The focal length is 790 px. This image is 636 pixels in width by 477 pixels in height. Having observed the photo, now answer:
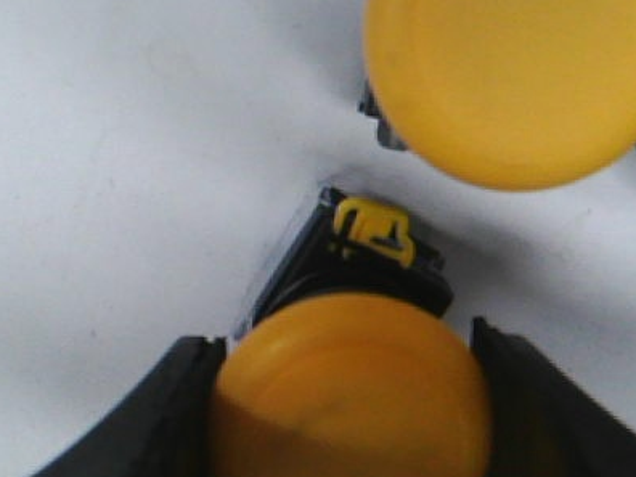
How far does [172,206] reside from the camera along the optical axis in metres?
0.17

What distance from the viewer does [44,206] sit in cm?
17.1

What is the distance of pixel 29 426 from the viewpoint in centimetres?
18.4

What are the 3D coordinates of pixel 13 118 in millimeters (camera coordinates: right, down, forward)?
(-63, -25, 166)

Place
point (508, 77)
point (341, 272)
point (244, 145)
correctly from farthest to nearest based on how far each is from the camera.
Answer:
point (244, 145) > point (341, 272) > point (508, 77)

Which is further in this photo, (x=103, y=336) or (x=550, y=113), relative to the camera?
(x=103, y=336)

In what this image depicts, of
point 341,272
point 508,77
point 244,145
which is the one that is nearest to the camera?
point 508,77

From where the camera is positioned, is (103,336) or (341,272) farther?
(103,336)

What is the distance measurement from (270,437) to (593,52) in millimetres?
64

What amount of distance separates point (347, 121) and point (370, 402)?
7.6 centimetres

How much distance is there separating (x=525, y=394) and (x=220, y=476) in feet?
0.14

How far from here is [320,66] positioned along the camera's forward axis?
0.536ft

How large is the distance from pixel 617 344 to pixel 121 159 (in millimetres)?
117

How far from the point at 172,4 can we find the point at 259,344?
3.29 inches

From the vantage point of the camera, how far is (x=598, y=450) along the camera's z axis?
8.4 cm

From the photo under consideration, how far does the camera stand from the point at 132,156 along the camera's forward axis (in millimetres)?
168

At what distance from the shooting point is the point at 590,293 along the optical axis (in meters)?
0.17

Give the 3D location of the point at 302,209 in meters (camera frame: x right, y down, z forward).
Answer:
(-0.003, -0.006, 0.171)

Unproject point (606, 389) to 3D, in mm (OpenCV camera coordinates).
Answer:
(66, 35, 181)

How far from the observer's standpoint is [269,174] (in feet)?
0.55

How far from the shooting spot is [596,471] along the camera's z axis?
80 mm

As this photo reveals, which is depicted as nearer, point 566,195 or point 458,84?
point 458,84

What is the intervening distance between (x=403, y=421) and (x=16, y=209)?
10.4 cm
